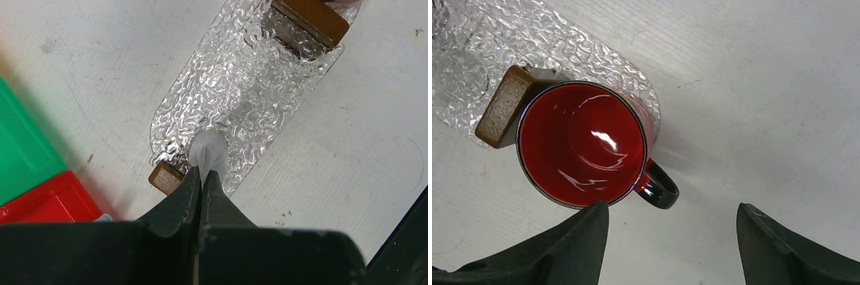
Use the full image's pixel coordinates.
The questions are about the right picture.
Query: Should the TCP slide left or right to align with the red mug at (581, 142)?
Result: Left.
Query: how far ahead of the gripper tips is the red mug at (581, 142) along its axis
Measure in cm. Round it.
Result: Approximately 12cm.
